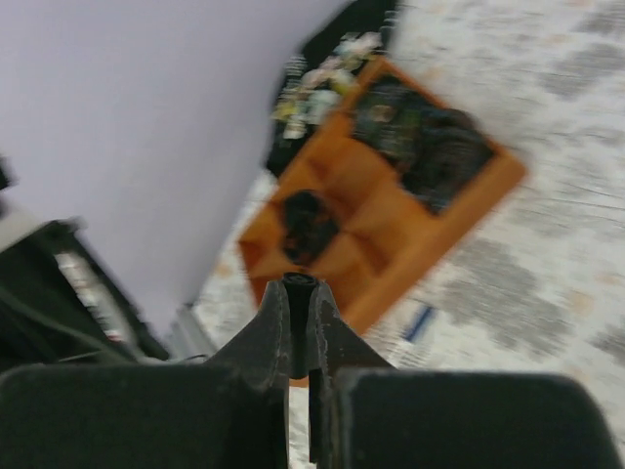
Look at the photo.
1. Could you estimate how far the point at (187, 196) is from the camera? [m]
0.767
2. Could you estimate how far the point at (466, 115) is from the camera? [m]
0.385
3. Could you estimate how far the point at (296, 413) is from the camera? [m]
0.087
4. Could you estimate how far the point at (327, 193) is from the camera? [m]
0.545
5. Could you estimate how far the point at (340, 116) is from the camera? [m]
0.580
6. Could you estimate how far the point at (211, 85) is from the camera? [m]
0.722
